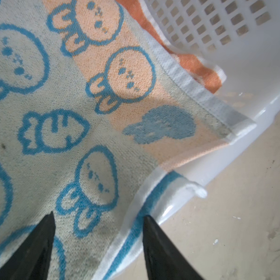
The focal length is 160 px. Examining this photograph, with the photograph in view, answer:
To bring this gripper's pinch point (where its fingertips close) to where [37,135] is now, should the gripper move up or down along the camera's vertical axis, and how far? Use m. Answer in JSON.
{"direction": "up", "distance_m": 0.052}

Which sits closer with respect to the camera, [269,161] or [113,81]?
[113,81]

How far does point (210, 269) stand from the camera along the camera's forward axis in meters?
0.30

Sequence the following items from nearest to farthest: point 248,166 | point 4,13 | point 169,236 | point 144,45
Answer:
point 4,13 → point 144,45 → point 169,236 → point 248,166

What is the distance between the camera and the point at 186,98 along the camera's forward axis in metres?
0.15

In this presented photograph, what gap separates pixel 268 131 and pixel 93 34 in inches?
11.85

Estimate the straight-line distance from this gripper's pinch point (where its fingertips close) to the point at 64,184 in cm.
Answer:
4.2

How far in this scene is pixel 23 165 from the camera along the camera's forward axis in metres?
0.10

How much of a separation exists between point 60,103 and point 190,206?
0.24 m

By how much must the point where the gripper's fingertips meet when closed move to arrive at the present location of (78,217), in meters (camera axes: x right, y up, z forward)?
(-0.017, -0.002, 0.010)

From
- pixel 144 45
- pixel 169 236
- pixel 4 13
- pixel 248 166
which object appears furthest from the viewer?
pixel 248 166

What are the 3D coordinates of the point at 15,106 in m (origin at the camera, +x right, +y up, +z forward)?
(-0.092, 0.023, 0.097)

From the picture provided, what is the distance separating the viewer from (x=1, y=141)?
8.9 centimetres

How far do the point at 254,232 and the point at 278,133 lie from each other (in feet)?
0.51

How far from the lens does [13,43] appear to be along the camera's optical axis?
0.314 feet

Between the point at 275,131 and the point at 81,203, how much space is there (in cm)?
32.3

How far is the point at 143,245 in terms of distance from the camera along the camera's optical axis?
0.10m

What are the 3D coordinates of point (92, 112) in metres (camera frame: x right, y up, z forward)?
(-0.044, 0.024, 0.139)

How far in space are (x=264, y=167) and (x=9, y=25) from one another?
0.38 meters

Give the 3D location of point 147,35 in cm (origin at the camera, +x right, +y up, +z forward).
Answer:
(0.6, 9.4, 15.5)

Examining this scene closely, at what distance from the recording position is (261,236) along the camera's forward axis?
32.9 cm

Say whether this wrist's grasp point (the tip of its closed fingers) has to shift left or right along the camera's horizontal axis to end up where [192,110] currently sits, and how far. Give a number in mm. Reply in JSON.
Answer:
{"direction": "right", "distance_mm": 68}

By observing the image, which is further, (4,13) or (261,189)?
(261,189)

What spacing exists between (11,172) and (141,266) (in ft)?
0.81

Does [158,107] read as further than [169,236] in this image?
No

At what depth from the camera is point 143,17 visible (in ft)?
0.58

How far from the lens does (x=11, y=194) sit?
94mm
